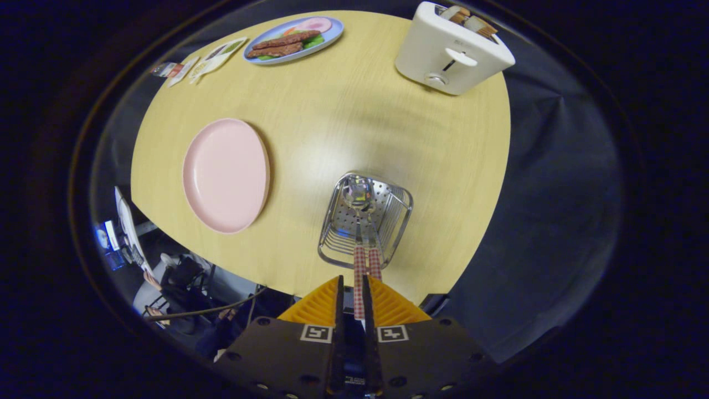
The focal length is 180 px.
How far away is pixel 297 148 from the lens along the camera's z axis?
0.783 feet

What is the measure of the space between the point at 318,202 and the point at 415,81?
279mm

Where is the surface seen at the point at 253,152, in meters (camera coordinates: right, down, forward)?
(-0.163, -0.090, 0.230)

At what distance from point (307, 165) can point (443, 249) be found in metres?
0.269

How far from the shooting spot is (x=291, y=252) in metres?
0.270

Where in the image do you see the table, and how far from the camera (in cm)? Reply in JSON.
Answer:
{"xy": [343, 111], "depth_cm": 22.9}

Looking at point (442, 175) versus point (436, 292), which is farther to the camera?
point (436, 292)

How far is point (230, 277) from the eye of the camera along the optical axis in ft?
2.824

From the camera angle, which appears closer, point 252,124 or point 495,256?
point 252,124

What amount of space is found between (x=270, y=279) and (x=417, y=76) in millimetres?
470

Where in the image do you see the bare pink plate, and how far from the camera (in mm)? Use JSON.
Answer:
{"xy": [226, 174], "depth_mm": 238}

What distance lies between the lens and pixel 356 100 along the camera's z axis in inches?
8.87

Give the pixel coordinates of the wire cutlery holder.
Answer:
(334, 224)

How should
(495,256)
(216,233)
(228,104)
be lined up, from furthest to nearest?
(495,256)
(216,233)
(228,104)

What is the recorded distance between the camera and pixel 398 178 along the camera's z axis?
0.818 ft

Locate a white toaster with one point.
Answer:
(451, 52)

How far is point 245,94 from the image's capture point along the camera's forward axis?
0.210 metres

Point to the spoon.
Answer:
(358, 194)

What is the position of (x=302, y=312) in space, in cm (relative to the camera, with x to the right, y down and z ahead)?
(-3.3, 7.2, 8.0)

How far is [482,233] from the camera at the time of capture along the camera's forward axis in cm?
26.9

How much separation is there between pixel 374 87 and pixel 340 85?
2.04 inches

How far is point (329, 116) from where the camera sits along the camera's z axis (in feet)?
0.755
